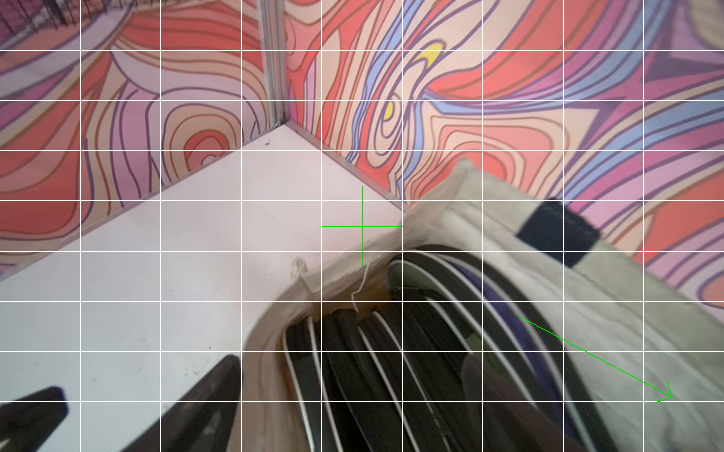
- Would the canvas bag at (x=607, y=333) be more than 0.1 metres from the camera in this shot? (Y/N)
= Y
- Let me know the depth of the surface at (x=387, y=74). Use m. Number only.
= 0.411
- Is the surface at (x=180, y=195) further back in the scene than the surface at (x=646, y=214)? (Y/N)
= Y
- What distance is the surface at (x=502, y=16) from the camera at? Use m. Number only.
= 0.288
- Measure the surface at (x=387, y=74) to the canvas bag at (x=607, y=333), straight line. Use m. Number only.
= 0.399
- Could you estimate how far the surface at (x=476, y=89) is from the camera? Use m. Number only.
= 0.343
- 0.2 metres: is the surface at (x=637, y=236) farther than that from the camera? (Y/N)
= Y
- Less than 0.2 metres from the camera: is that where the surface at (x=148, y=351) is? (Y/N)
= N
